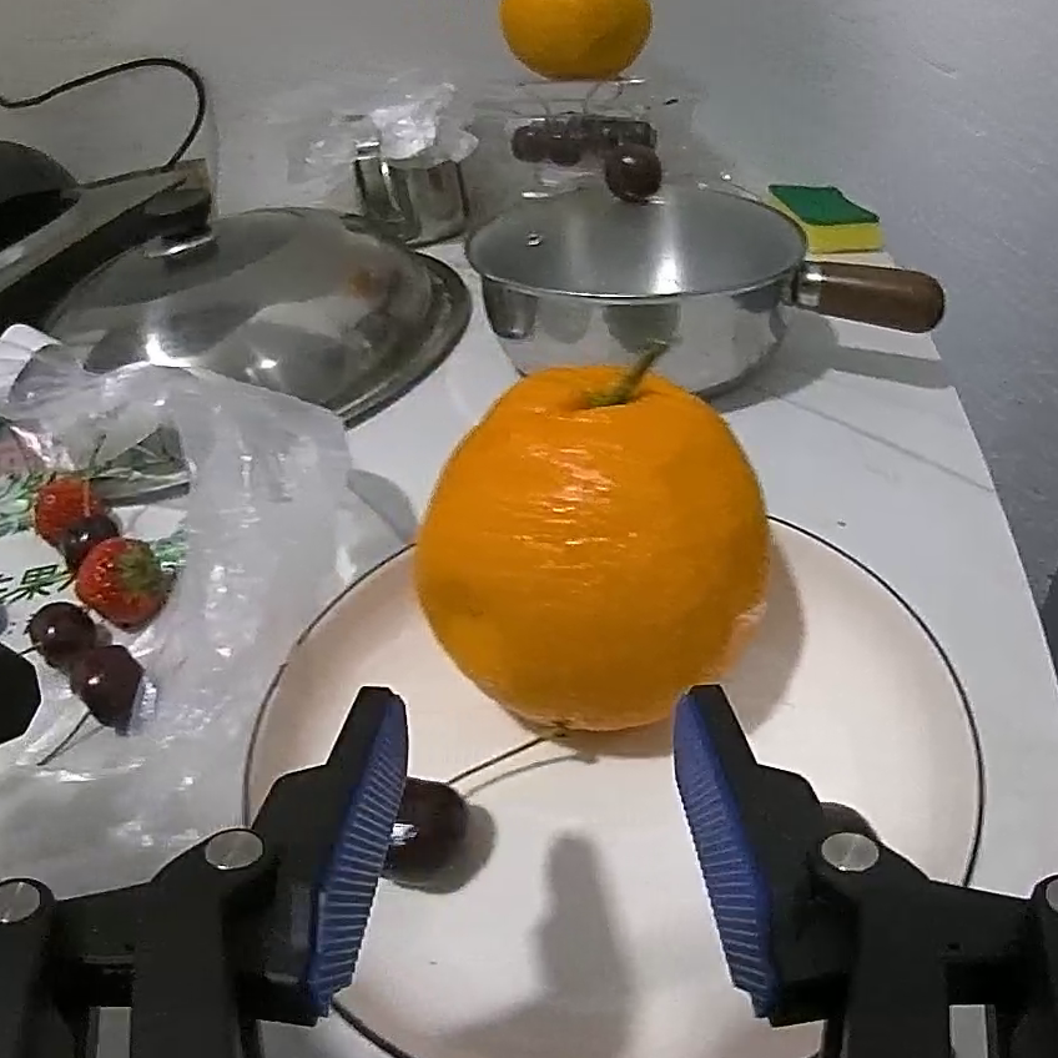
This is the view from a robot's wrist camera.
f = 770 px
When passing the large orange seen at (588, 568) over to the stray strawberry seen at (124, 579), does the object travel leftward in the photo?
yes
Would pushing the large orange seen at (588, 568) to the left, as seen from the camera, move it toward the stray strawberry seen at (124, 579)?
yes
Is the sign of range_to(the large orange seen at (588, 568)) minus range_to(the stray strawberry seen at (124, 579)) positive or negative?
negative
